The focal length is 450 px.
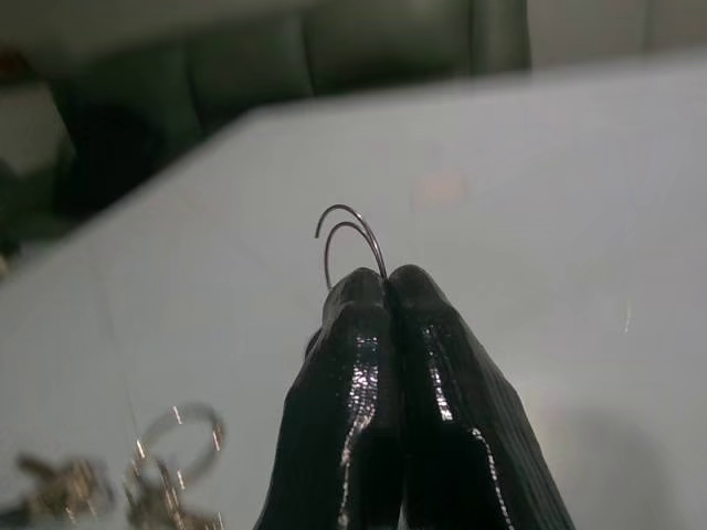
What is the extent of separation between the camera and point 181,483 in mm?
190

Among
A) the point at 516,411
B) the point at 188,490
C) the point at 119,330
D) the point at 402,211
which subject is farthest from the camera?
the point at 402,211

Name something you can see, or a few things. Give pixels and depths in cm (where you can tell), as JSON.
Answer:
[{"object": "thin double wire hook", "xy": [372, 237]}, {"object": "keys", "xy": [66, 485], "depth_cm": 20.0}]

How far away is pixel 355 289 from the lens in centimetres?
8.6

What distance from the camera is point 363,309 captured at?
0.074 metres

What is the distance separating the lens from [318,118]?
82.0 cm

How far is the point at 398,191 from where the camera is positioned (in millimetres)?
420

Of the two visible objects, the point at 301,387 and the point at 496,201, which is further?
the point at 496,201

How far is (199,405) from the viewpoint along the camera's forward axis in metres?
0.227

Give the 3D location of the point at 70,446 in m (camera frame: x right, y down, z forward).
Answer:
(-0.140, 0.094, 0.220)

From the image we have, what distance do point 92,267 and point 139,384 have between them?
8.02 inches

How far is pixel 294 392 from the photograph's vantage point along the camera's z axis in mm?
67

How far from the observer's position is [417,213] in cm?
37.1

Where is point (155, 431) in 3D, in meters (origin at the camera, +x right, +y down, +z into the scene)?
(-0.097, 0.086, 0.218)

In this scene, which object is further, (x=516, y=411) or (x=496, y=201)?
(x=496, y=201)

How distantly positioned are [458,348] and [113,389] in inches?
9.83

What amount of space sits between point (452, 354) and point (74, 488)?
211 millimetres

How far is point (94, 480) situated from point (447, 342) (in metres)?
0.205
